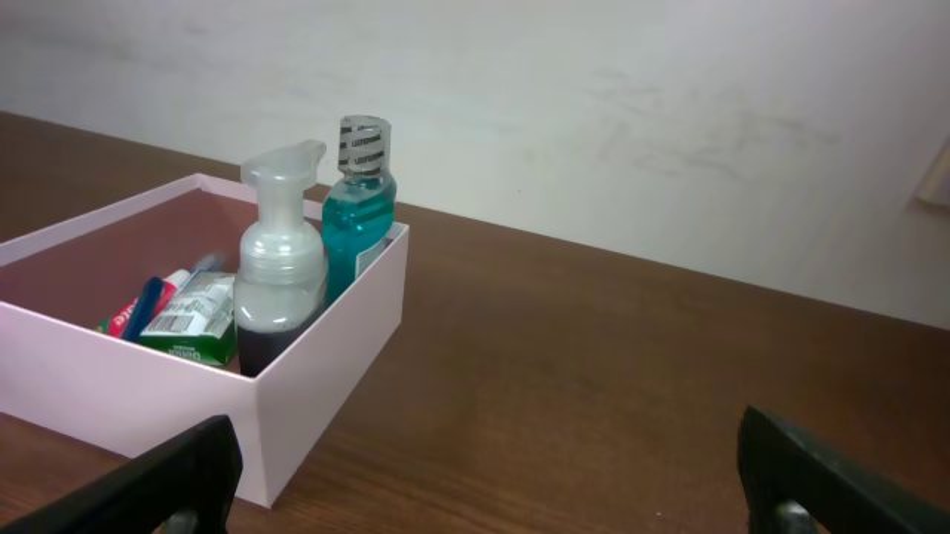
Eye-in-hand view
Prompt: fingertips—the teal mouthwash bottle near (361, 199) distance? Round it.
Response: The teal mouthwash bottle near (361, 199) is 23 centimeters away.

